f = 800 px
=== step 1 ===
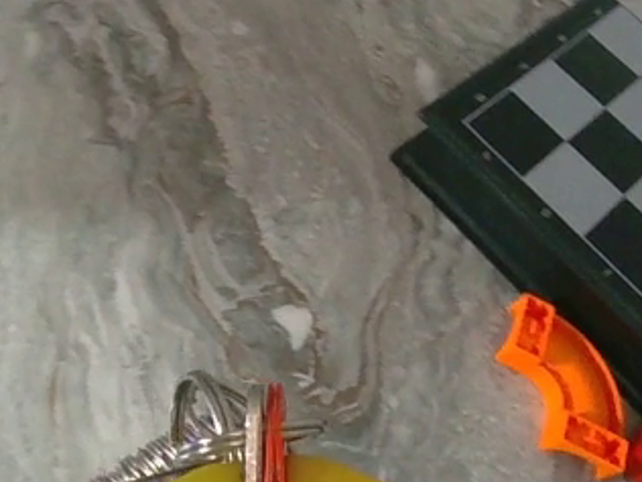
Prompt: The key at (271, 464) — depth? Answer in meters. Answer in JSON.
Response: {"answer_m": 0.081}

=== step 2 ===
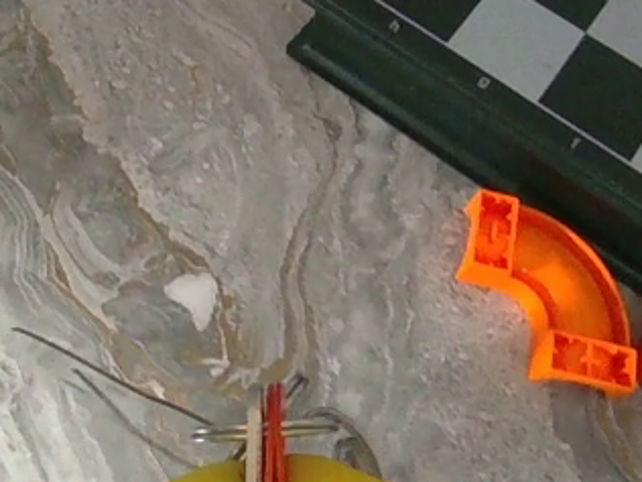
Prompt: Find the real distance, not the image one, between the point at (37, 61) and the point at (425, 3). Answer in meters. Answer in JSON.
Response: {"answer_m": 0.160}

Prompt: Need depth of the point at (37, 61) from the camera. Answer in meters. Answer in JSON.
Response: {"answer_m": 0.321}

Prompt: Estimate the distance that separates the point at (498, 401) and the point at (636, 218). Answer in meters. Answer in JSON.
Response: {"answer_m": 0.082}

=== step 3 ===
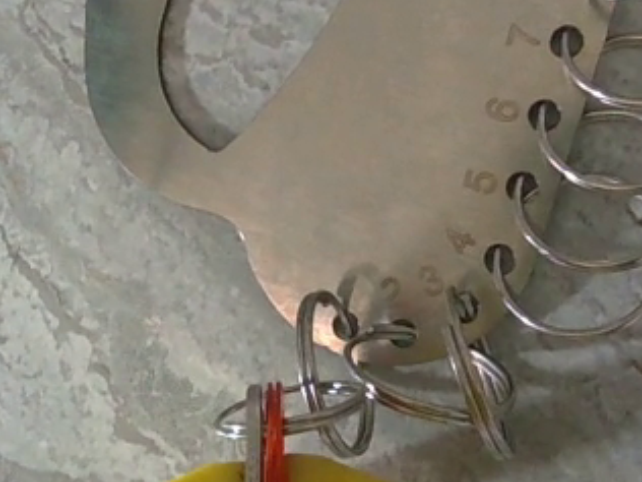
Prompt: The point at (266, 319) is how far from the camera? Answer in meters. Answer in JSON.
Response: {"answer_m": 0.124}

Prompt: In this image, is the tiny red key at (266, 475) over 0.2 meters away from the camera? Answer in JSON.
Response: {"answer": false}

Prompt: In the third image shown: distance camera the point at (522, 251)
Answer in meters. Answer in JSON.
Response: {"answer_m": 0.113}

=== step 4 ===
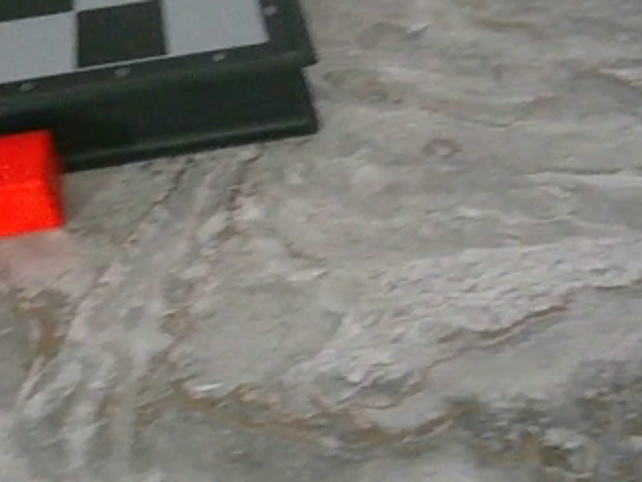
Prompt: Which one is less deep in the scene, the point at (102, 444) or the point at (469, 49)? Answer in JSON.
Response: {"answer": "point at (102, 444)"}

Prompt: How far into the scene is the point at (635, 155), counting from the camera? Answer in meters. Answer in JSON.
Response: {"answer_m": 0.340}

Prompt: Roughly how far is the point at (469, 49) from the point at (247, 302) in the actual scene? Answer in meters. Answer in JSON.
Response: {"answer_m": 0.173}

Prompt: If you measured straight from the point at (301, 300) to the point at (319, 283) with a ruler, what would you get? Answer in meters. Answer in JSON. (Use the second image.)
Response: {"answer_m": 0.010}

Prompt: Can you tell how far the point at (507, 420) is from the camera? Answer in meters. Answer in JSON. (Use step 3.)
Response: {"answer_m": 0.116}

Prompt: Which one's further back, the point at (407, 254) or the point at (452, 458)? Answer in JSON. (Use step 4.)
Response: {"answer": "point at (407, 254)"}

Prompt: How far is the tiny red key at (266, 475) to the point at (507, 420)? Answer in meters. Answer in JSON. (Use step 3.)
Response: {"answer_m": 0.047}

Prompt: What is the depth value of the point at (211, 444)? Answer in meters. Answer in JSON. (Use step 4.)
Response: {"answer_m": 0.265}

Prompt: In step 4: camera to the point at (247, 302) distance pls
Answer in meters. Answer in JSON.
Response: {"answer_m": 0.298}

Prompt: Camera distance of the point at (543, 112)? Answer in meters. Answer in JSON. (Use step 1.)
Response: {"answer_m": 0.426}

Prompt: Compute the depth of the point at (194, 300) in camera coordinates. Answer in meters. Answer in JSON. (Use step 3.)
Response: {"answer_m": 0.127}

